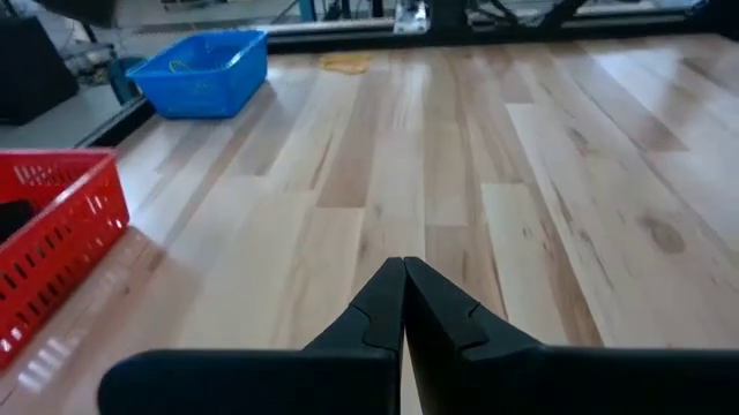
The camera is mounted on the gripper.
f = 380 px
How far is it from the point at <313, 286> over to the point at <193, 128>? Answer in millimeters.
Approx. 278 millimetres.
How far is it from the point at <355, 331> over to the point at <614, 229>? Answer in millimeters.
Approx. 242 millimetres.
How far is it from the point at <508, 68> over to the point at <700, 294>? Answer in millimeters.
Approx. 351 millimetres.
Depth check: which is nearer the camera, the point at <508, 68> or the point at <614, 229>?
The point at <614, 229>.
